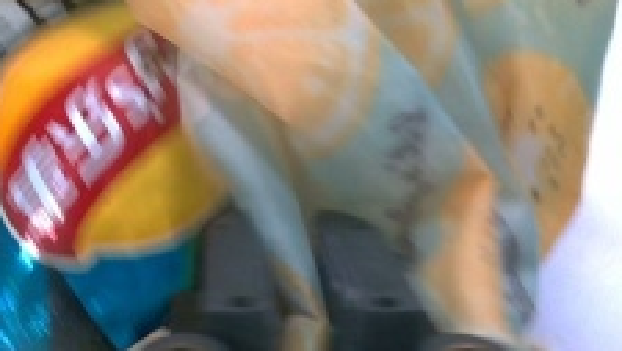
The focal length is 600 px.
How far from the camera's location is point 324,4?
0.085m

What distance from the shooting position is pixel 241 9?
0.273 ft

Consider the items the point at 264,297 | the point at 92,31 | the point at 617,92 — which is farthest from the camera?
the point at 617,92

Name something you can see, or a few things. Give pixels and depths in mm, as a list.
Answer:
- chip bag [51, 169]: 103 mm

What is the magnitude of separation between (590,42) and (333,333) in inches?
3.69

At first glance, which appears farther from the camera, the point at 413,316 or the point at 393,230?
the point at 393,230

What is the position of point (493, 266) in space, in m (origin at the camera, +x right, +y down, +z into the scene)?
(0.027, 0.014, 0.094)

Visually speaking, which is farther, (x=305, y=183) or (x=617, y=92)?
(x=617, y=92)

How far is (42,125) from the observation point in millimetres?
104

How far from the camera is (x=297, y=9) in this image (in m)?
0.084

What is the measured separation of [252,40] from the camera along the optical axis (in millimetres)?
83

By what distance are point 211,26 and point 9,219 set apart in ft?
0.175

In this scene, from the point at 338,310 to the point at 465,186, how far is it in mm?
33

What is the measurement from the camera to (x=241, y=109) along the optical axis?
0.285 ft

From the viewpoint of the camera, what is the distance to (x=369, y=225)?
0.094 meters

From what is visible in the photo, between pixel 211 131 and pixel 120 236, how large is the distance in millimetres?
30

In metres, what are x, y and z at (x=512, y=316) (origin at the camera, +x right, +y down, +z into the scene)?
(0.030, 0.022, 0.095)

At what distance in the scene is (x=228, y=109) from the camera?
8.7 cm
